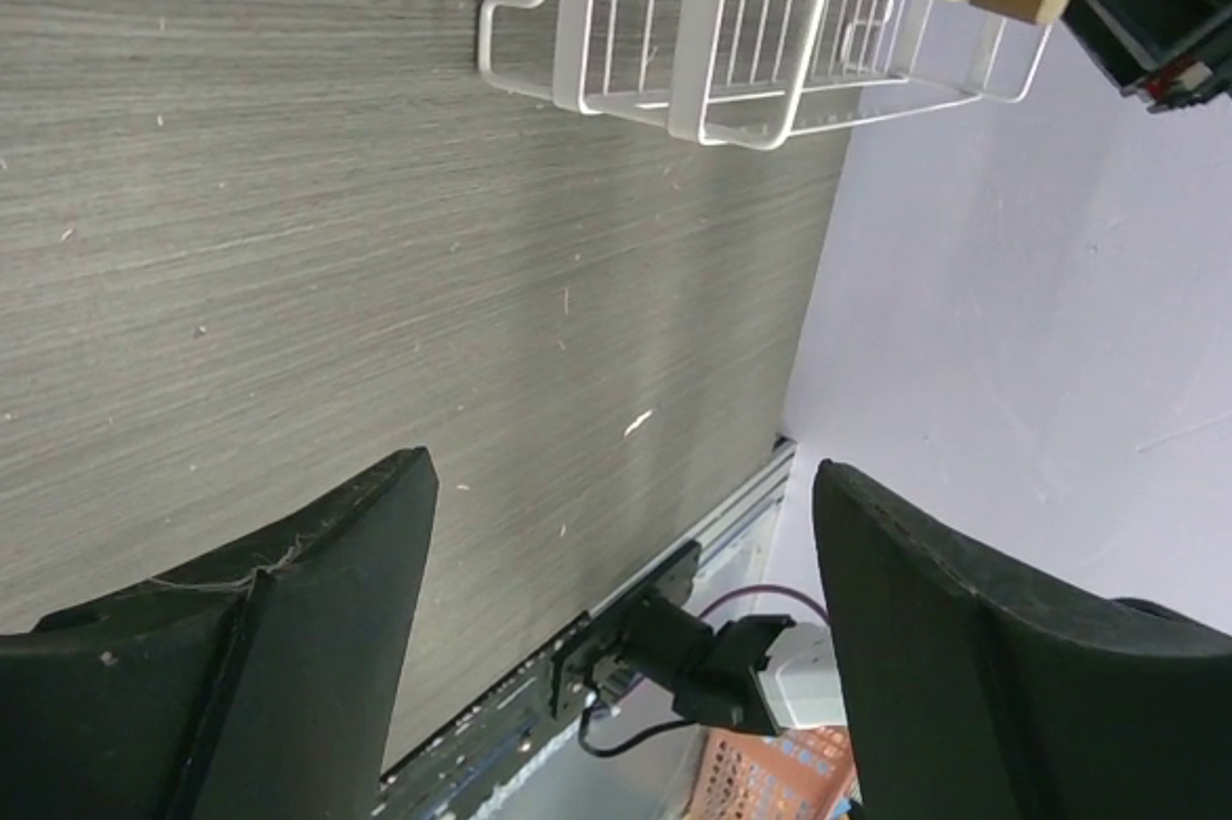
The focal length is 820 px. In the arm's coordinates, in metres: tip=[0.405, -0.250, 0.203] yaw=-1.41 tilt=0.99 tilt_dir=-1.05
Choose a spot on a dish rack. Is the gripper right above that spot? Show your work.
Dish rack: pixel (654, 36)
Spot straight below the gripper: (101, 225)
Error right in the image ≈ 0.285 m
Error up in the image ≈ 0.009 m
Image right, in the arm's axes = (cos(yaw), sin(yaw)) = (cos(-1.41), sin(-1.41)) = (0.160, -0.987)
Image up, in the arm's axes = (-sin(yaw), cos(yaw)) = (0.987, 0.160)
Move = error right * image right + error up * image up = 0.285 * (0.160, -0.987) + 0.009 * (0.987, 0.160) = (0.054, -0.280) m
Goal = tip + move = (0.405, -0.250) + (0.054, -0.280) = (0.459, -0.530) m
Distance to move = sqrt(0.054^2 + (-0.280)^2) = 0.285 m
Lined up (within 0.02 m)? 0.285 >= 0.02, so no
